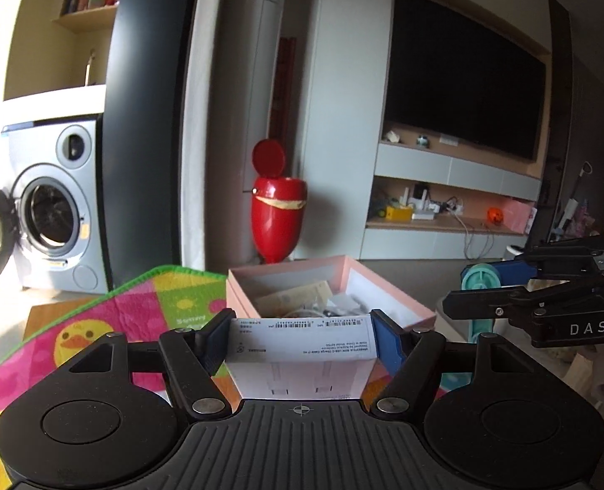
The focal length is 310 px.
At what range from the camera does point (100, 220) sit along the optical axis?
3.783ft

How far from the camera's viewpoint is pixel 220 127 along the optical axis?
136.4cm

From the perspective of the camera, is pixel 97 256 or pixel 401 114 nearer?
pixel 97 256

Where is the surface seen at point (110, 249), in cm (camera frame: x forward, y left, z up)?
(121.7, 85.9, -2.3)

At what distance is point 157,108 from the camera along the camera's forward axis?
3.461 feet

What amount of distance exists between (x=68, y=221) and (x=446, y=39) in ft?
8.23

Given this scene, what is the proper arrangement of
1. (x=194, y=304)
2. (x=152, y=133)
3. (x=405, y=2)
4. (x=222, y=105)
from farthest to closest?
1. (x=405, y=2)
2. (x=222, y=105)
3. (x=152, y=133)
4. (x=194, y=304)

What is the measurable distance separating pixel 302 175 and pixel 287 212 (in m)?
0.50

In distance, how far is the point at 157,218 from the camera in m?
1.22

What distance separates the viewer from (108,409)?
52 millimetres

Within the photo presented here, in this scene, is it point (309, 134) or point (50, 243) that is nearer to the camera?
point (50, 243)

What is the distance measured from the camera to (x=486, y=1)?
1.48 metres

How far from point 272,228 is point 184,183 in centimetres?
43.1

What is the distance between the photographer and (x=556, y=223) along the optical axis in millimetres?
2532

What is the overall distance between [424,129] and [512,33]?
53.19 inches

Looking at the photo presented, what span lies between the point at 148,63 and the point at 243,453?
1334mm

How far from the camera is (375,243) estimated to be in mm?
2006

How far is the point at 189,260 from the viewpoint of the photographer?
1.32 m

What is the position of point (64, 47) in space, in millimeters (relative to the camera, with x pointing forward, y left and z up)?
(1169, 1424, 1174)

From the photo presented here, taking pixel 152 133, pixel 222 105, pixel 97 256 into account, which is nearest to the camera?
pixel 152 133

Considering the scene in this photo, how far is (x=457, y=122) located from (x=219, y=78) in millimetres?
1603

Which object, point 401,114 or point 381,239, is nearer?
point 401,114

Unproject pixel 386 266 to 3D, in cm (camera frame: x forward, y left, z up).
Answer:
(199.0, -54.7, -14.1)
